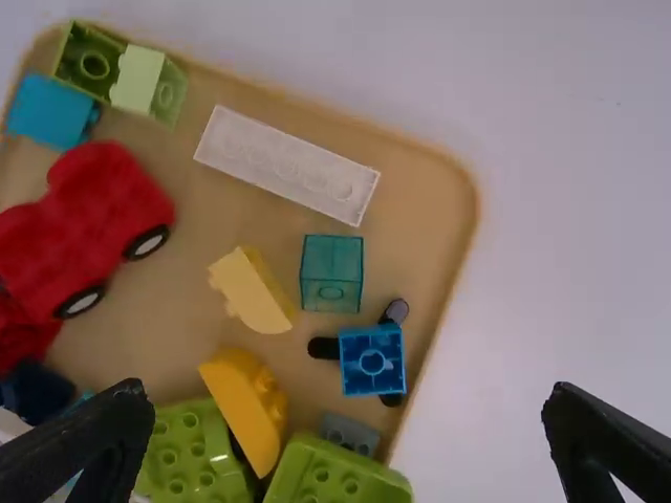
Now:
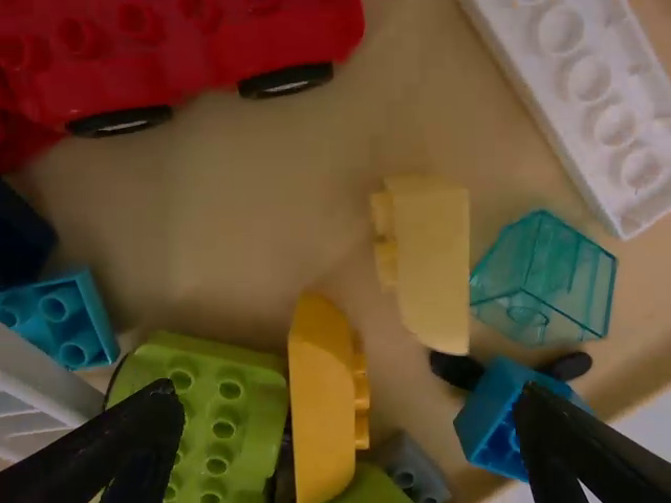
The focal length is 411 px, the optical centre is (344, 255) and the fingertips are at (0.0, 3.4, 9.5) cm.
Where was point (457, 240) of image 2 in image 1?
[250, 275]
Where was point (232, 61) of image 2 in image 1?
[114, 247]
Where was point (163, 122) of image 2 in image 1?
[104, 294]
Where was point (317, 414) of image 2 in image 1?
[237, 407]
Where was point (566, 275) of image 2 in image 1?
[332, 259]
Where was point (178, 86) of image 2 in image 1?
[96, 271]
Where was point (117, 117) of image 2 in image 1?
[76, 299]
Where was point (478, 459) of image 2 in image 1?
[348, 390]
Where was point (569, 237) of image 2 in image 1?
[328, 240]
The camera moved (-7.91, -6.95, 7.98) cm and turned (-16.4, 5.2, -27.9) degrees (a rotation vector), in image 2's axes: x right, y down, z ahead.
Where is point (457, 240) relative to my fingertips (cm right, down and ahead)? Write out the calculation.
Match in image 1: (250, 275)
Lens distortion: small
Corrected for the turn = (250, 275) rotated by (16.4, -5.2, 27.9) degrees = (237, 99)
Parallax in x = 237 - 457 = -220 px
Pixels from centre = 237 - 344 = -107 px
Depth = (focal length * move right - pixels from centre * move ahead) / parallax = (411 * (-7.91) - (-107) * 7.98) / (-220) = (-3251.01 - (-853.86)) / (-220) = -2397.15 / (-220) = 10.9 cm
Right of the camera = (x - centre x) * depth / focal length = (457 - 344) * 10.9 / 411 = 3.0 cm
Down from the camera = (y - centre y) * depth / focal length = (240 - 255) * 10.9 / 411 = -0.4 cm
From the fingertips = (right, down, depth) - fingertips = (3.0, -0.4, 10.9) - (0.0, 3.4, 9.5) = (3.0, -3.8, 1.4) cm
Between the fingers? no
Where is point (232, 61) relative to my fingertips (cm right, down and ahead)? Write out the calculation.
Match in image 1: (114, 247)
Lens distortion: small
Corrected for the turn = (114, 247) rotated by (16.4, -5.2, 27.9) degrees = (106, -11)
Parallax in x = 106 - 232 = -126 px
Pixels from centre = 106 - 344 = -238 px
Depth = (focal length * move right - pixels from centre * move ahead) / parallax = (411 * (-7.91) - (-238) * 7.98) / (-126) = (-3251.01 - (-1899.24)) / (-126) = -1351.77 / (-126) = 10.7 cm
Right of the camera = (x - centre x) * depth / focal length = (232 - 344) * 10.7 / 411 = -2.9 cm
Down from the camera = (y - centre y) * depth / focal length = (61 - 255) * 10.7 / 411 = -5.1 cm
From the fingertips = (right, down, depth) - fingertips = (-2.9, -5.1, 10.7) - (0.0, 3.4, 9.5) = (-2.9, -8.5, 1.2) cm
Between the fingers? no
